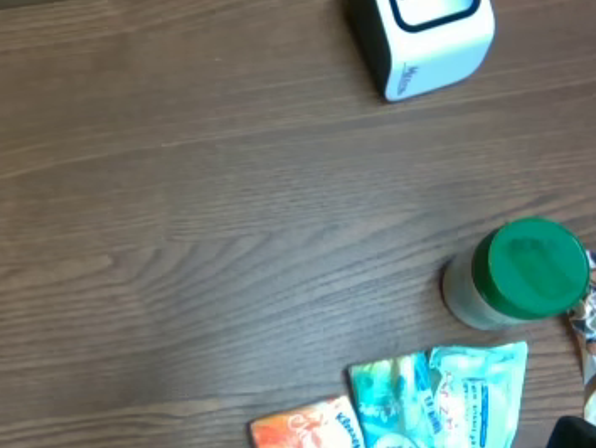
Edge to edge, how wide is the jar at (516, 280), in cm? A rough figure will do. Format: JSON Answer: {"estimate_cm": 6}
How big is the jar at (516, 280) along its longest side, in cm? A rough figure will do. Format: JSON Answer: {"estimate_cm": 10}
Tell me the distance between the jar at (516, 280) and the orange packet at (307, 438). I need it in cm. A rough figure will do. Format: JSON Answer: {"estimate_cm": 17}
